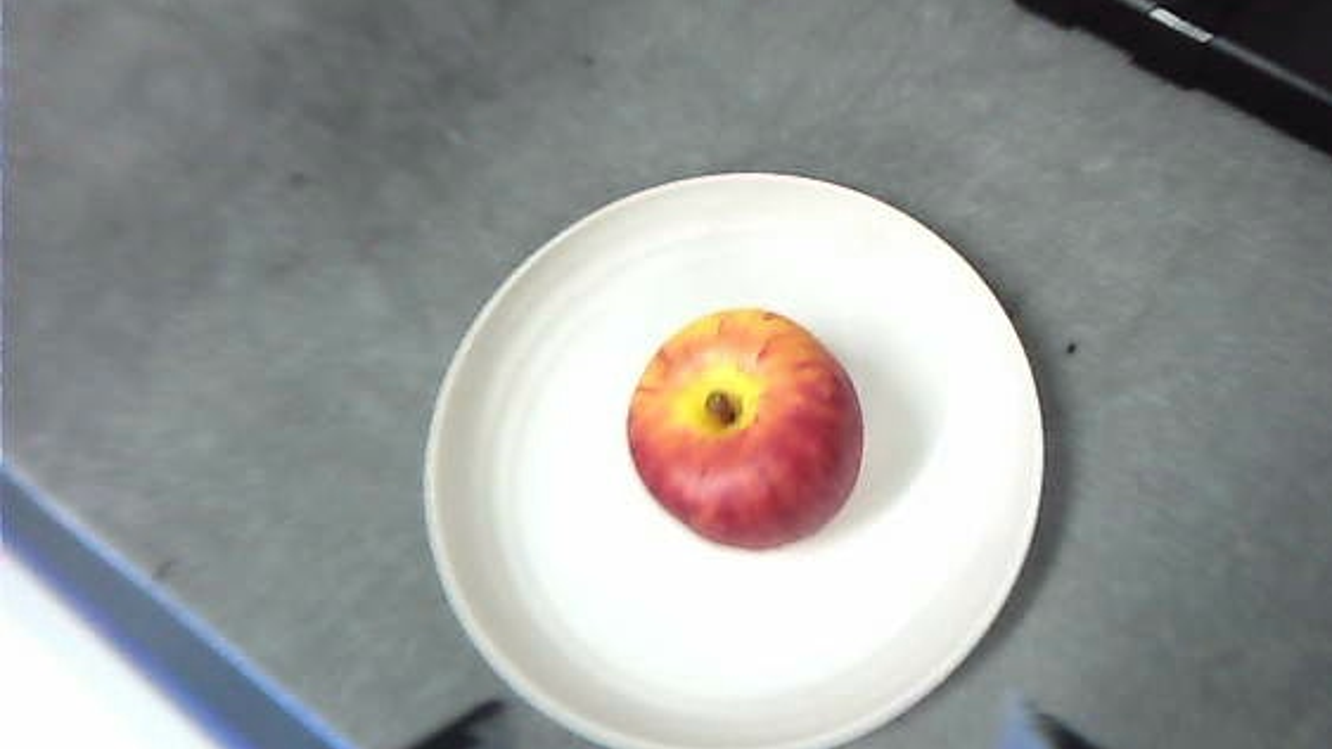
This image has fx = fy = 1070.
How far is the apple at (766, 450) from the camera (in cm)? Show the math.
Actual size ~ 7.2 cm
Opposite edges: (661, 345), (832, 516)
Size in pixels = sqrt((832 - 661)**2 + (516 - 345)**2) = 242 px
Distance from the camera = focal length * actual size / size in pixels = 1070 * 7.2 / 242 = 31.8 cm
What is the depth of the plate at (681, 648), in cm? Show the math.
Actual size ~ 20.0 cm
Opposite edges: (427, 469), (1041, 469)
Size in pixels = 1041 - 427 = 614 px
Distance from the camera = focal length * actual size / size in pixels = 1070 * 20.0 / 614 = 34.9 cm
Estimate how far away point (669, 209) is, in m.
0.373
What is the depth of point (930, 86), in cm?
39.5
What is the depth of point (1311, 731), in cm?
32.6
